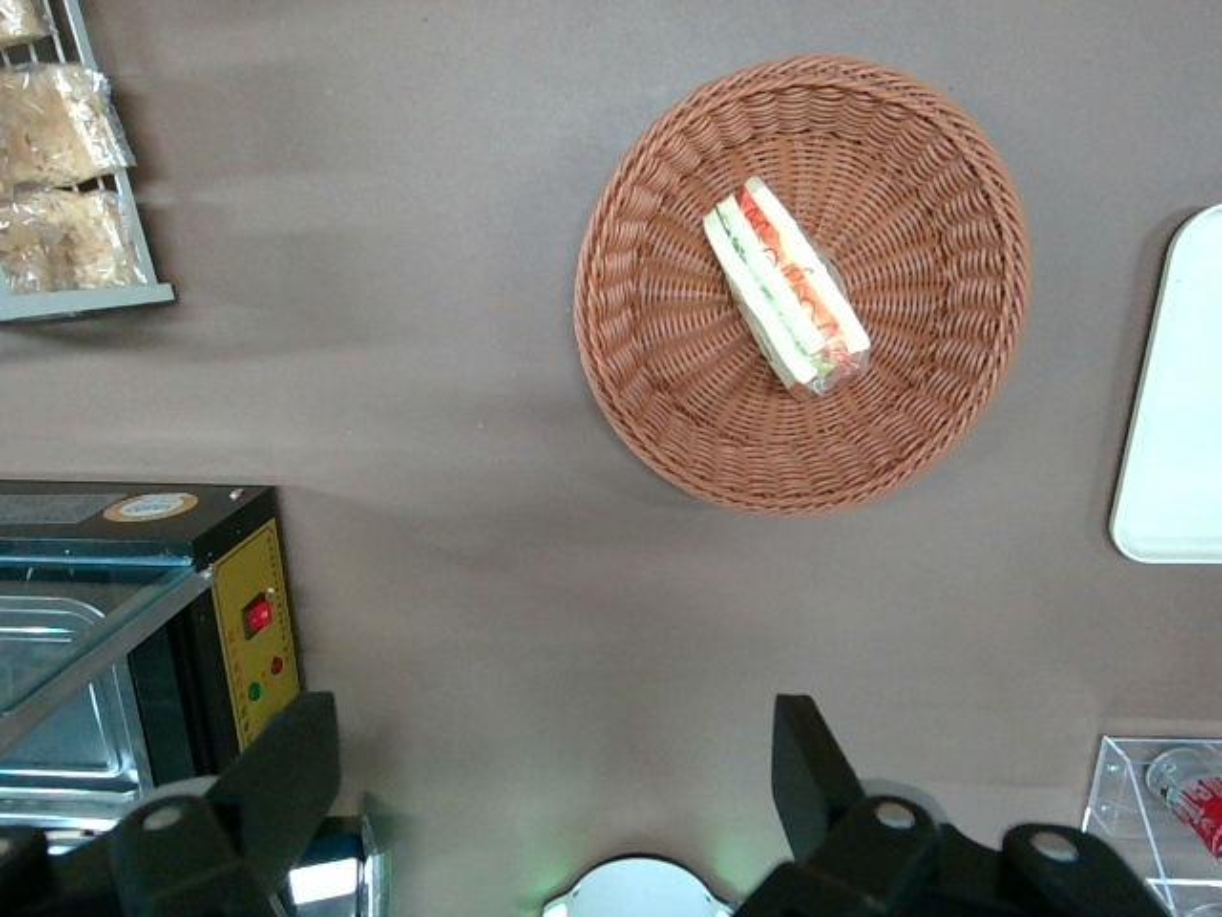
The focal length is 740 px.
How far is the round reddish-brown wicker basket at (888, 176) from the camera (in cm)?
46.1
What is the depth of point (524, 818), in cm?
68.7
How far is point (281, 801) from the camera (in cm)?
12.3
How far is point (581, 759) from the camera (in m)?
0.66
